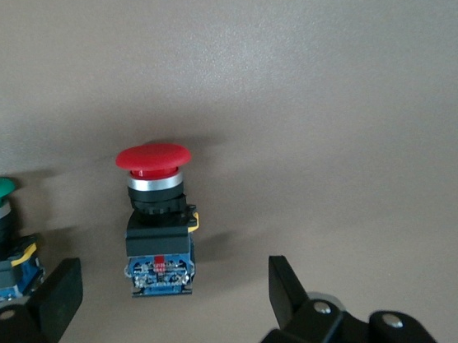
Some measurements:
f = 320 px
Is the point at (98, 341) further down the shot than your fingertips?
yes
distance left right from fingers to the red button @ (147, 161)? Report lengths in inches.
0.5 inches left
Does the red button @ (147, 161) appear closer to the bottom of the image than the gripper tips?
no
